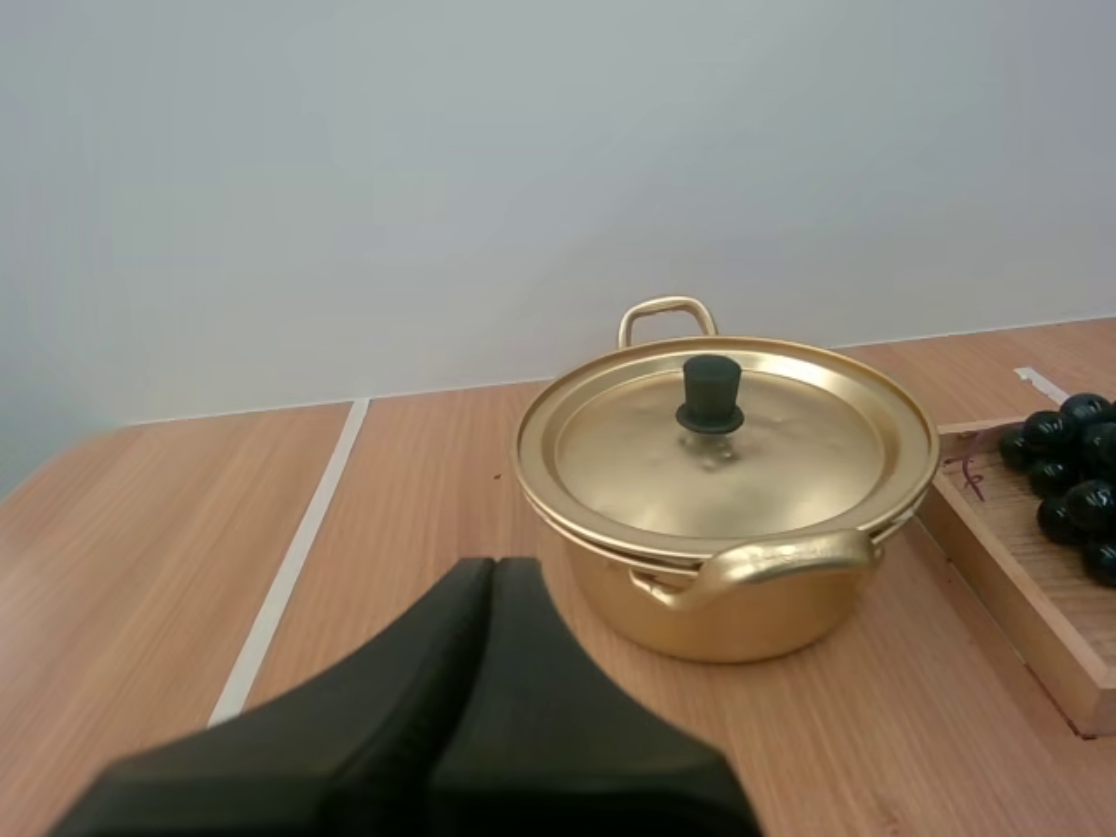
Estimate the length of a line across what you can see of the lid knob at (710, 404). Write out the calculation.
Actual size: about 3.2 cm
Endpoints: (710, 354), (710, 433)
Size in pixels = 433 - 354 = 79 px
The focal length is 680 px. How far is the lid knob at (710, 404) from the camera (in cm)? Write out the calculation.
Distance from the camera = focal length * actual size / size in pixels = 680 * 3.2 / 79 = 27.5 cm
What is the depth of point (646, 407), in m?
0.303
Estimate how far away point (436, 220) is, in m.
0.436
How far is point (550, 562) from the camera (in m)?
0.329
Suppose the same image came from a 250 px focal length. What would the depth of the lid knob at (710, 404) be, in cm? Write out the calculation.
Distance from the camera = focal length * actual size / size in pixels = 250 * 3.2 / 79 = 10.1 cm
